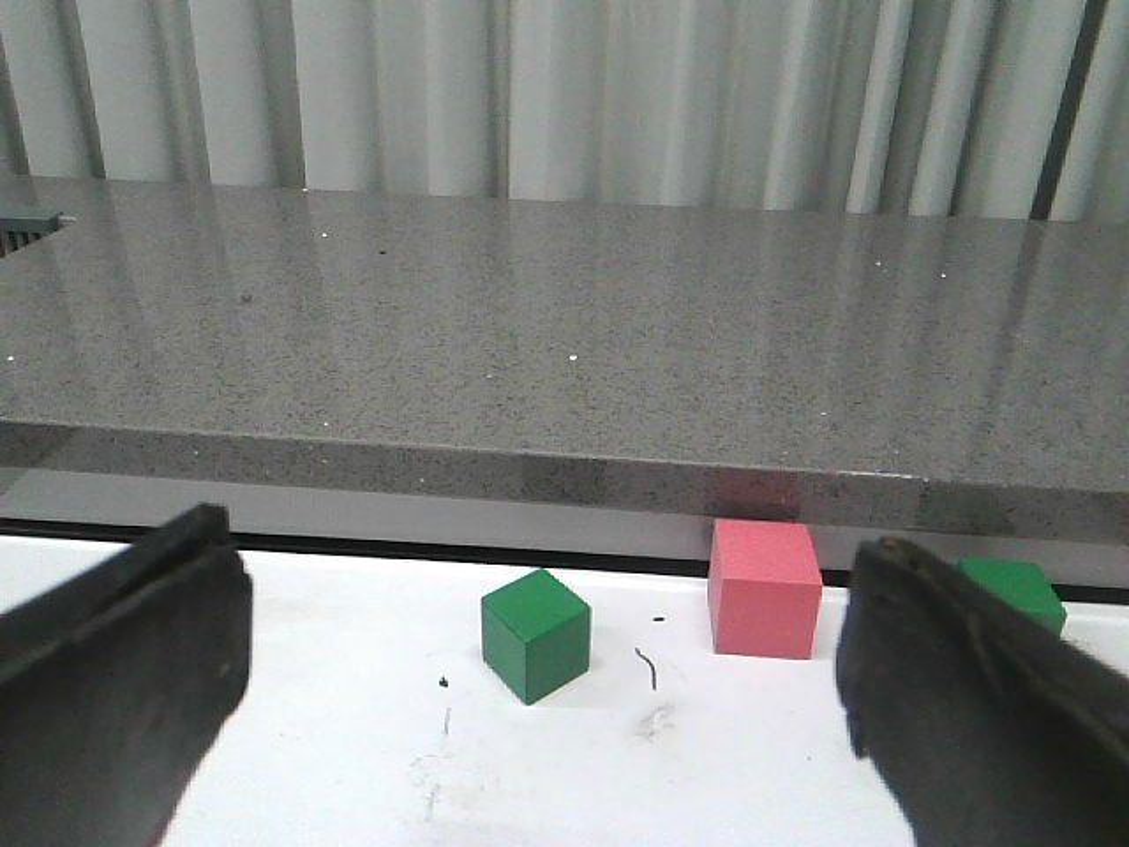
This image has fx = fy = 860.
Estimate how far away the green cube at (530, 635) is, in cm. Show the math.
Real size: about 7.2 cm
Edge pixels: (487, 661), (586, 603)
Size in pixels = sqrt((586 - 487)^2 + (661 - 603)^2) = 115 px
Depth = focal length * real size / size in pixels = 860 * 7.2 / 115 = 53.8 cm
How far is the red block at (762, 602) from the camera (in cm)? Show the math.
Real size: about 8.2 cm
Edge pixels: (759, 655), (769, 524)
Size in pixels = sqrt((769 - 759)^2 + (655 - 524)^2) = 131 px
Depth = focal length * real size / size in pixels = 860 * 8.2 / 131 = 53.8 cm
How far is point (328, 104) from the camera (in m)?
1.117
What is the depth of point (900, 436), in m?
0.605
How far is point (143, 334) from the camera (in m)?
0.741
